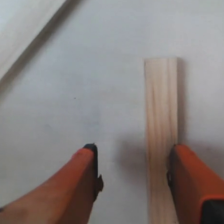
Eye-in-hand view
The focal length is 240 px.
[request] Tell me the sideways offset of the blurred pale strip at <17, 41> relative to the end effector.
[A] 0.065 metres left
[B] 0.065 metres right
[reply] A
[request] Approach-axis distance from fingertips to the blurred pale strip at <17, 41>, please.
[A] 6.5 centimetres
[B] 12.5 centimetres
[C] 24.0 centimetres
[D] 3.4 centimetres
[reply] D
